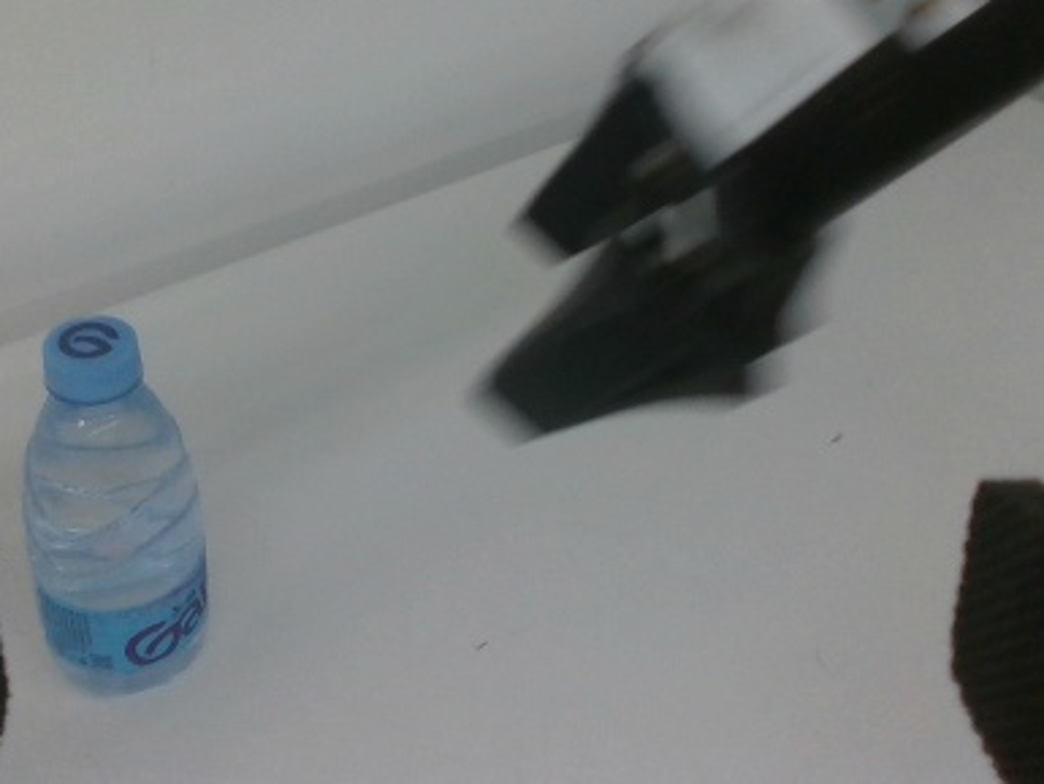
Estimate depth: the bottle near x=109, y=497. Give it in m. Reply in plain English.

Measured from the camera, the bottle near x=109, y=497 is 0.434 m away.

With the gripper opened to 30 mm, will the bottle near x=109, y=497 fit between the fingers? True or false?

false

